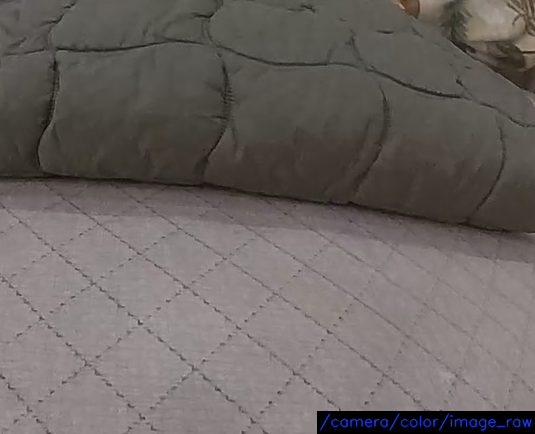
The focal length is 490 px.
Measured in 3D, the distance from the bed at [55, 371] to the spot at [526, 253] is 36 cm.
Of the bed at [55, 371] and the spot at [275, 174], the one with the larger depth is the spot at [275, 174].
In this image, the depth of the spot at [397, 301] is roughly 28 cm.
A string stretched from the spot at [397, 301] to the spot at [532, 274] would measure 15 cm.
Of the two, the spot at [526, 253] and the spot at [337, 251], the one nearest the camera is the spot at [337, 251].
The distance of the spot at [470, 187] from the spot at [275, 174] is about 14 cm.
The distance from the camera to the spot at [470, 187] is 32 cm.
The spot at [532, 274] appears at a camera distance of 34 cm.
